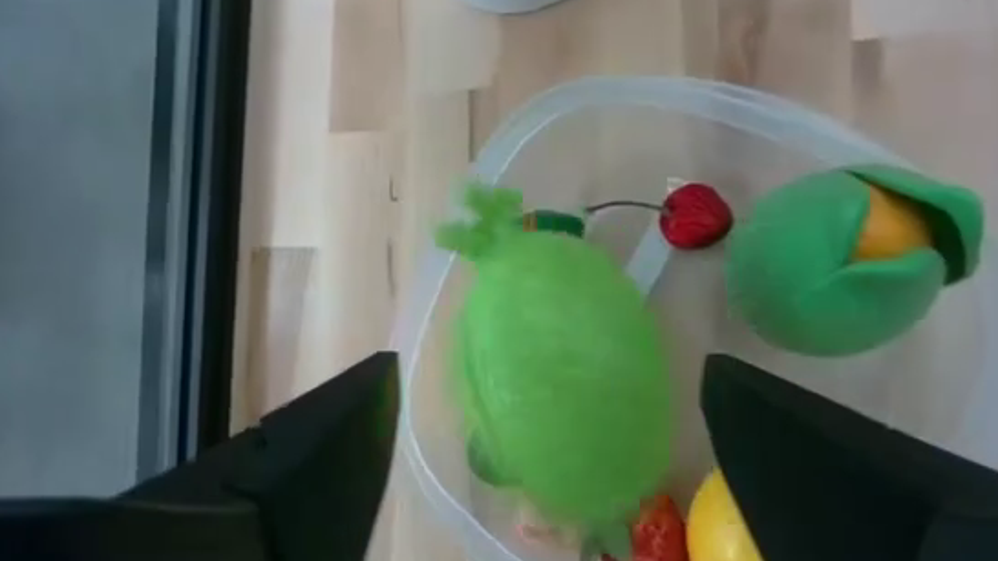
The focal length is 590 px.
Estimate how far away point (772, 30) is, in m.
0.260
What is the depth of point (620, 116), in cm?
28.4
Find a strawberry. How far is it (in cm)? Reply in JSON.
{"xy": [651, 539], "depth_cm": 23.5}
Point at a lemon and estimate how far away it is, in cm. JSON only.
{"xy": [733, 543], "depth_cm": 21.1}
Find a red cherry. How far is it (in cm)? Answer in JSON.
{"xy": [695, 216], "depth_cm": 24.9}
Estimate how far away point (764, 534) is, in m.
0.085
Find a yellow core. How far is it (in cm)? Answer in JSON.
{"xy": [892, 227], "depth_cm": 15.9}
